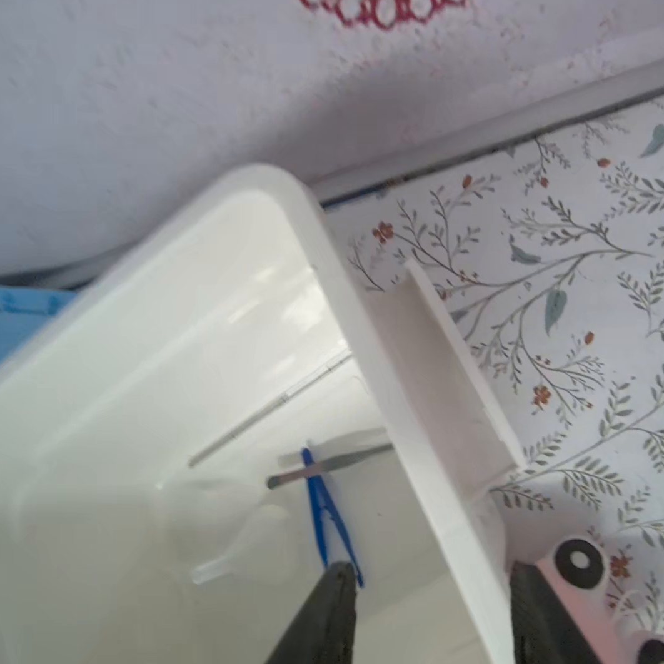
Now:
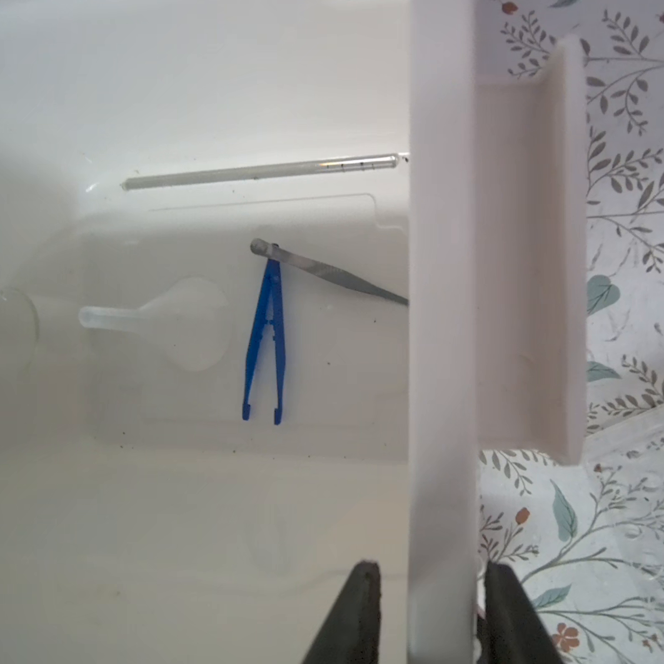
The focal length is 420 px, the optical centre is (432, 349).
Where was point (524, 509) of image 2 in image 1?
out of view
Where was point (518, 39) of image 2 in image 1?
[615, 184]
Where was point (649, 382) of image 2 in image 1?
out of view
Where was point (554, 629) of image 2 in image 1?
out of view
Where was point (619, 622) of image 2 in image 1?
out of view
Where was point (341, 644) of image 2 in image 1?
on the gripper
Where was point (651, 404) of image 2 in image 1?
out of view
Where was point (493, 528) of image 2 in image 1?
out of view
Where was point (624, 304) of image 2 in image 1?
out of view
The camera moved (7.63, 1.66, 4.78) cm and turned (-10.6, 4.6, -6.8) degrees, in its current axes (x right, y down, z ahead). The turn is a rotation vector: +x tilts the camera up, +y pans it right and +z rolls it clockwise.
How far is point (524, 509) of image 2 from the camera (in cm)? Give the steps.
Same point in image 1: out of view, so can't triangulate
Depth by eye ≈ 24.7 cm
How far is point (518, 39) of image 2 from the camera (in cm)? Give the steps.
Same point in image 1: (615, 184)
Lens distortion: small, but non-square pixels can throw off triangulation
Depth by eye ≈ 24.8 cm
